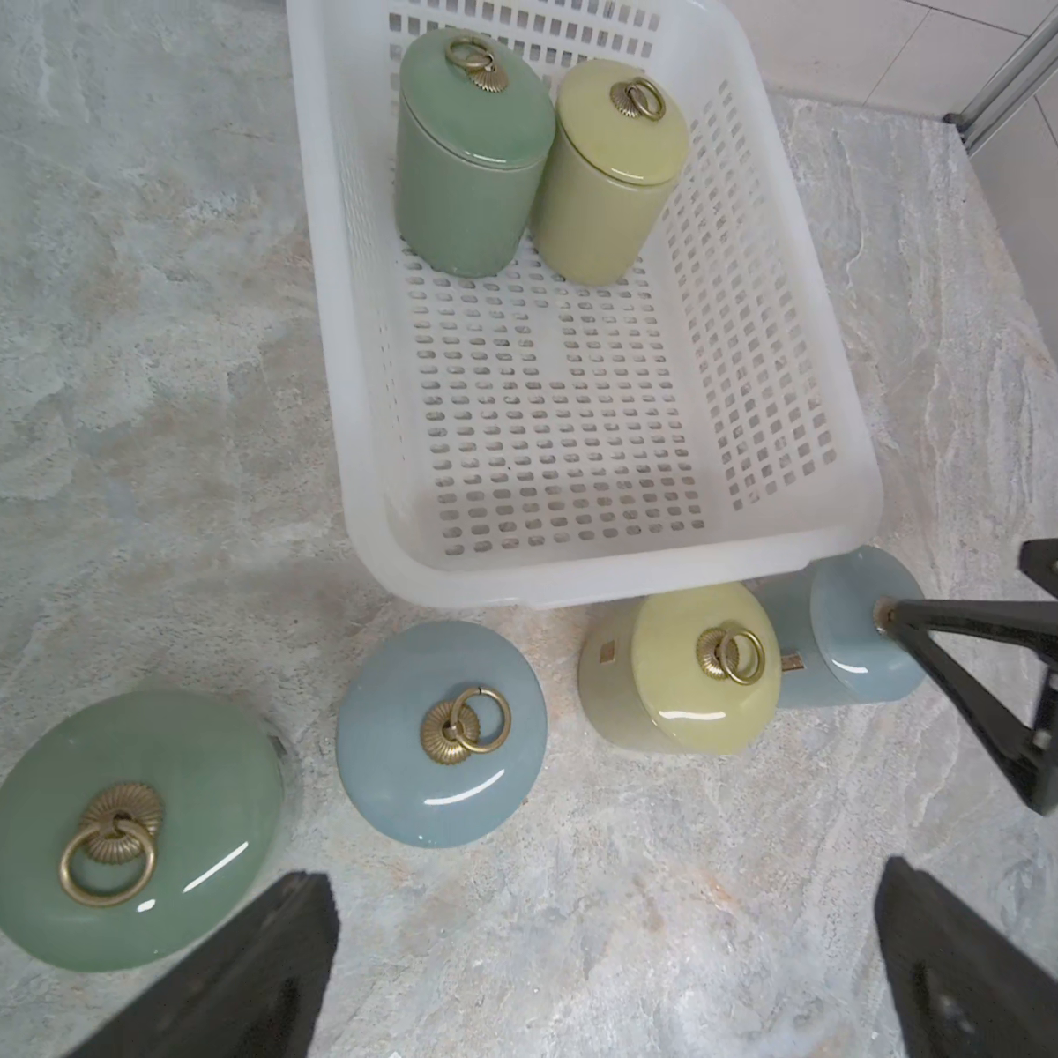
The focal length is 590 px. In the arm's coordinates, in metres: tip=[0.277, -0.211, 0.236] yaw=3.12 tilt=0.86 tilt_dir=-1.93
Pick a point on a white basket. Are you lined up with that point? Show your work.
White basket: at (609, 577)
Spot straight below the gripper: (475, 820)
Error right in the image ~ 0.048 m
Error up in the image ~ 0.088 m
Image right, in the arm's axes = (cos(yaw), sin(yaw)) = (cos(3.12), sin(3.12)) = (-1.000, 0.022)
Image up, in the arm's axes = (-sin(yaw), cos(yaw)) = (-0.022, -1.000)
Move = error right * image right + error up * image up = 0.048 * (-1.000, 0.022) + 0.088 * (-0.022, -1.000) = (-0.050, -0.087) m
Goal = tip + move = (0.277, -0.211) + (-0.050, -0.087) = (0.227, -0.298) m
Length of the move = sqrt((-0.050)**2 + (-0.087)**2) = 0.100 m
Lined up (within 0.02 m)? 0.100 >= 0.02, so no
